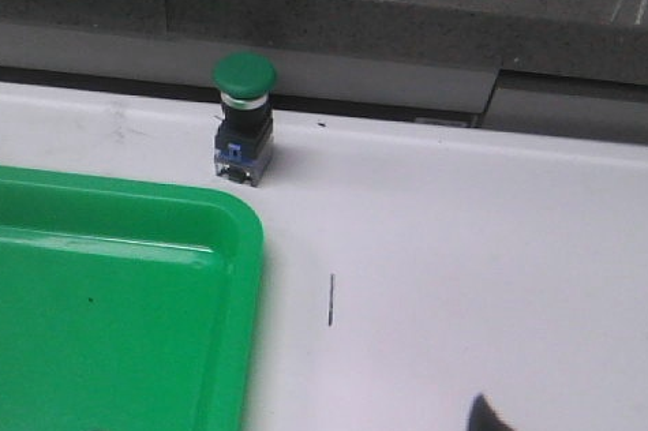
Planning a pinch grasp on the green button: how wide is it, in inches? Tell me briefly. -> Something like 1.5in.
